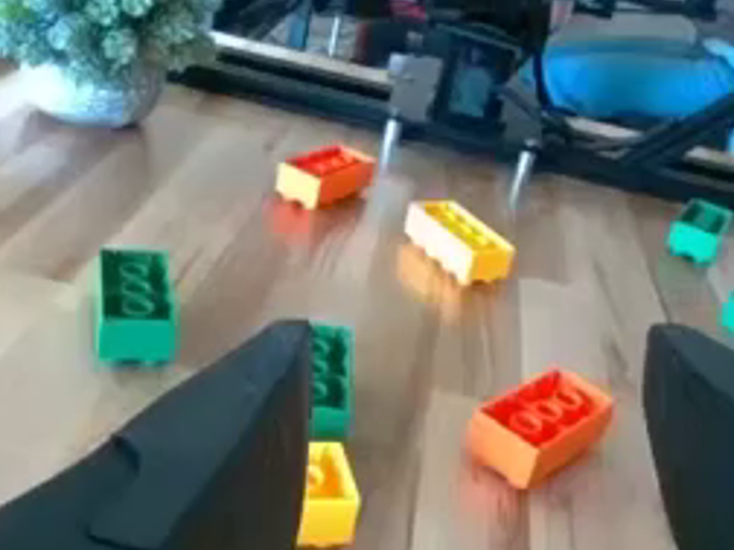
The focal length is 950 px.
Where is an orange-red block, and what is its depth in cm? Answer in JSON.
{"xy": [534, 429], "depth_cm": 38.8}
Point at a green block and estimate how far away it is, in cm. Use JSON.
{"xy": [132, 269], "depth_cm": 43.4}
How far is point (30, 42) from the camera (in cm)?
57.4
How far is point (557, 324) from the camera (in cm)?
52.7
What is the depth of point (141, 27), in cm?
57.9
